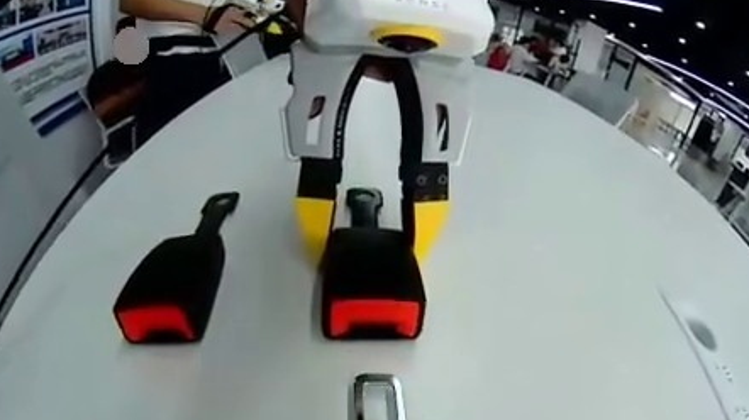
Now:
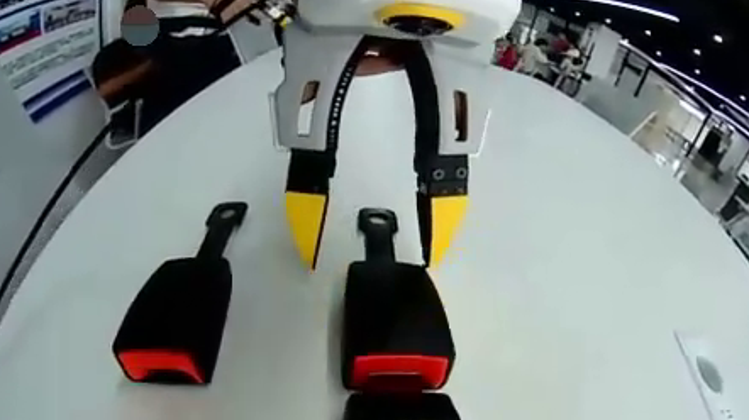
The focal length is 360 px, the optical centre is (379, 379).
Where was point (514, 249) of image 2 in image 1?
[495, 224]
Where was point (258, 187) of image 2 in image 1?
[251, 179]
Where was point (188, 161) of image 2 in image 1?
[187, 163]
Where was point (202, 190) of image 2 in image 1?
[200, 186]
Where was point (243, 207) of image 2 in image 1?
[235, 196]
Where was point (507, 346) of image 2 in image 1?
[487, 305]
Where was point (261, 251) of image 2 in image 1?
[254, 234]
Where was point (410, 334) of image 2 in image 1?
[386, 284]
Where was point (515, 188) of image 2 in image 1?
[498, 173]
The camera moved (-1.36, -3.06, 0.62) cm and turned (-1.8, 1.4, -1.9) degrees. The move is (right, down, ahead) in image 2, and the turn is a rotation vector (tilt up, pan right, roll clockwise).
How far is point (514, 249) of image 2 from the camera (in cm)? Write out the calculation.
Match in image 1: (495, 224)
Lens distortion: too large to triangulate
Depth by eye ≈ 25.9 cm
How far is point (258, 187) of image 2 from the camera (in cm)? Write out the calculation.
Match in image 1: (251, 179)
Lens distortion: too large to triangulate
Depth by eye ≈ 26.3 cm
